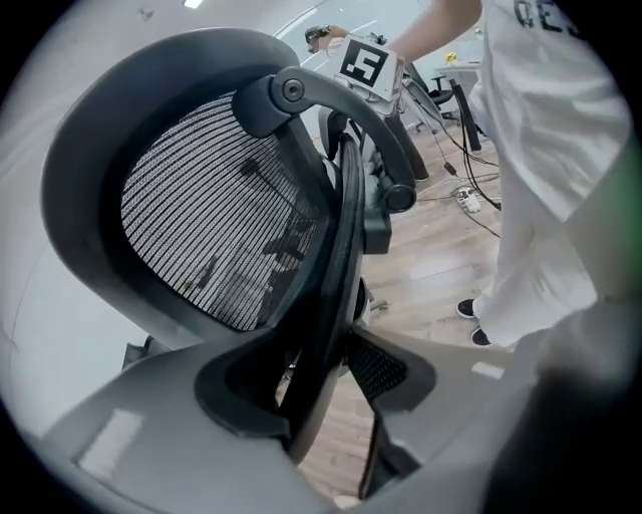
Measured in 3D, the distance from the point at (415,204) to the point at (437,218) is 9.6 inches.
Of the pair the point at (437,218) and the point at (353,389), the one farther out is the point at (437,218).
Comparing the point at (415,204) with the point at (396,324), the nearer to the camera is the point at (396,324).
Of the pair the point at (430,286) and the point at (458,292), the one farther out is the point at (430,286).
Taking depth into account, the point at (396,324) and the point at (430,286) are 11.5 inches apart.
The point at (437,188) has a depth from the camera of 39.9 inches.
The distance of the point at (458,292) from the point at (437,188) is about 34.9 inches.
